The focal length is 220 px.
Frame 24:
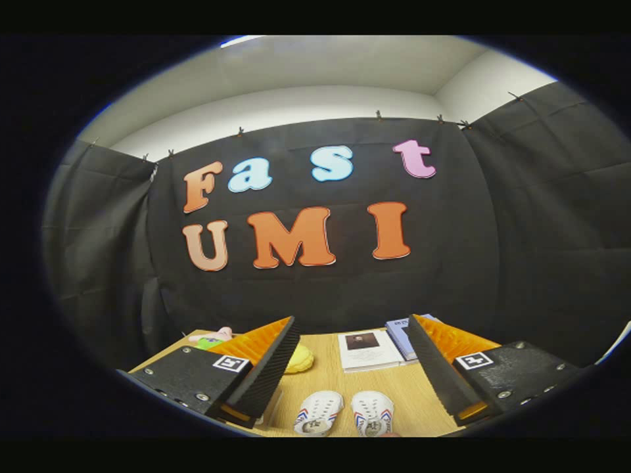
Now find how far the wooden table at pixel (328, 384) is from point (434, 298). Roughly 608 mm.
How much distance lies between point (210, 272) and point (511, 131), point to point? Roughly 1520 mm.
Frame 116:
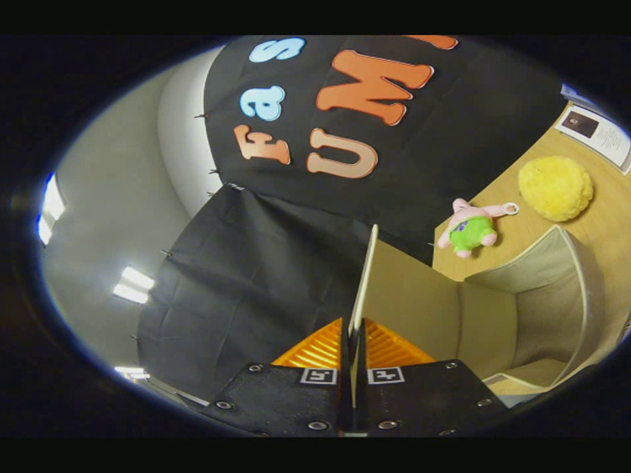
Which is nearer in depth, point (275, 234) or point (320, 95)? Point (320, 95).
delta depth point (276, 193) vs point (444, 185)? Roughly 390 mm.
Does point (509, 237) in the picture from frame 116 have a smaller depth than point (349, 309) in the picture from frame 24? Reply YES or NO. YES.
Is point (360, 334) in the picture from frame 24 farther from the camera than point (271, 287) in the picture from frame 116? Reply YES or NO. NO.
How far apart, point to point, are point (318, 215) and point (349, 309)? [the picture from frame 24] Roughly 450 mm.
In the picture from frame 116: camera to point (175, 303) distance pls Roughly 750 mm.
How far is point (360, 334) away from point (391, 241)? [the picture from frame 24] Roughly 430 mm.
